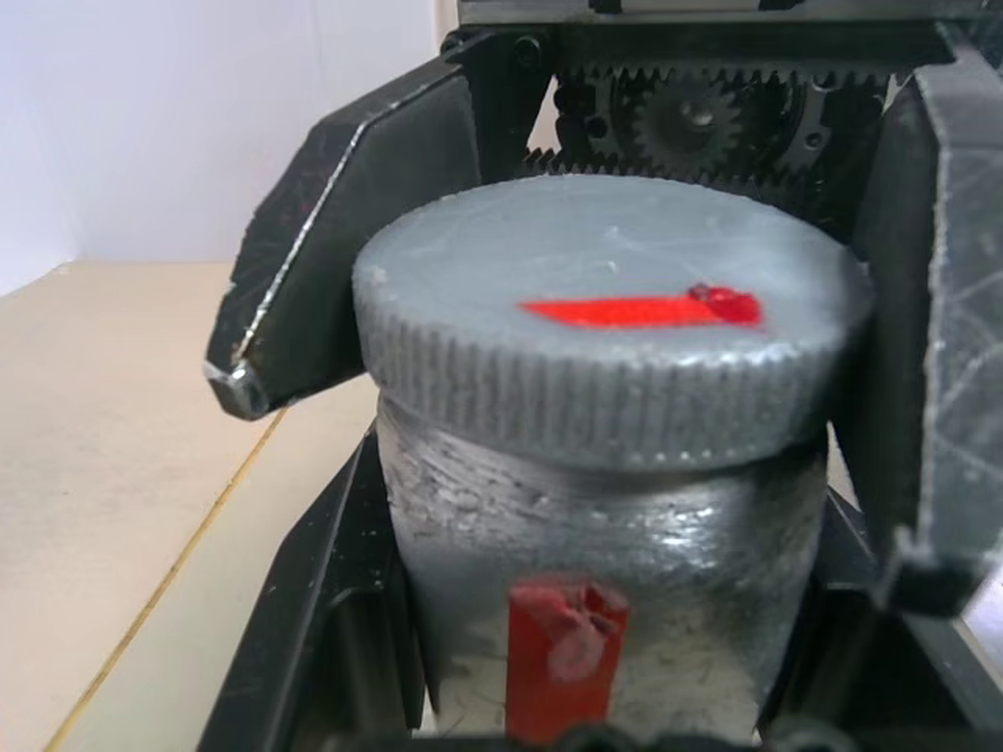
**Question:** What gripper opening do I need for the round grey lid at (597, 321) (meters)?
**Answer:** 0.042 meters.

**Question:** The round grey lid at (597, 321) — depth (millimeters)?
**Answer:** 50 millimeters.

